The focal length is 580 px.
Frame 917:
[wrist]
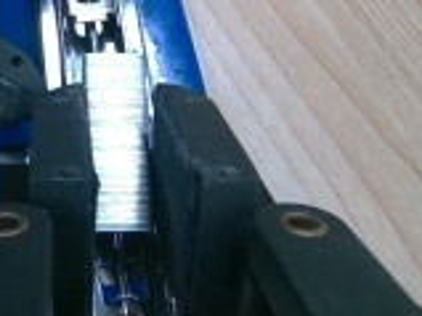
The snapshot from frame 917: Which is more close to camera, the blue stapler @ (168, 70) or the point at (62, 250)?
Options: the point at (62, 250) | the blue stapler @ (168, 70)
the point at (62, 250)
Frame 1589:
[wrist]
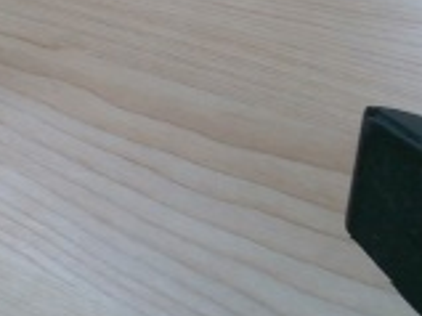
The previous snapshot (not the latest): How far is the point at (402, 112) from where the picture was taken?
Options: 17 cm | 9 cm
17 cm
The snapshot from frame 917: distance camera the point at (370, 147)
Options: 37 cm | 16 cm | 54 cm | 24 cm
16 cm
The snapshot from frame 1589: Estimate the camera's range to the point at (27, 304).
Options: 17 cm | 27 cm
17 cm
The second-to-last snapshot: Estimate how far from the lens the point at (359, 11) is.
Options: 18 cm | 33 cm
18 cm
